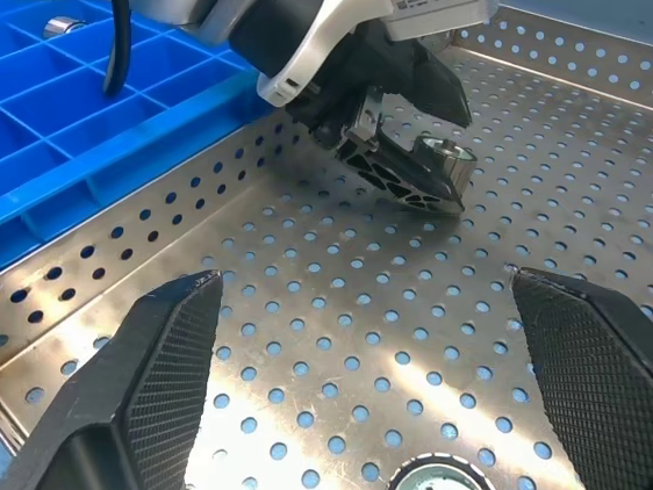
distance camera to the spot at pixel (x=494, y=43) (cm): 38.7
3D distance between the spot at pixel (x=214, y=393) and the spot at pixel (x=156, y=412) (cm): 13.3
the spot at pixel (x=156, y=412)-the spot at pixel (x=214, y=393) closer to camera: spot at pixel (x=156, y=412)
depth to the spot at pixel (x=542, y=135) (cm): 32.0
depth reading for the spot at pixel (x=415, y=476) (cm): 15.4
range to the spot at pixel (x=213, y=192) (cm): 25.2
